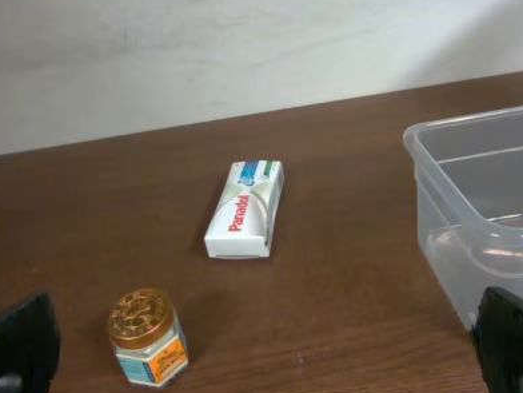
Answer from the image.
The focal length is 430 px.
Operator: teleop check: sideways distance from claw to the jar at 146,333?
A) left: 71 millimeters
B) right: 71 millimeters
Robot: A
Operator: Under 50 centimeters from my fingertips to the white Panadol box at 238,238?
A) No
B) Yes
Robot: B
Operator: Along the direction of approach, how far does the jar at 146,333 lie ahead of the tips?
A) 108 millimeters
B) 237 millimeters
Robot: A
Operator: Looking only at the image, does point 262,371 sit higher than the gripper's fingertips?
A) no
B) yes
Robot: A
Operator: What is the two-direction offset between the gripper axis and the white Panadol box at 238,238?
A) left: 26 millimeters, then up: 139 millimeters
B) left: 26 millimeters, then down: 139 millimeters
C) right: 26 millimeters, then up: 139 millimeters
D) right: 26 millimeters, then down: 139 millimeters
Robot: B
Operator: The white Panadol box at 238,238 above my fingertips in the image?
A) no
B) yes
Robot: B
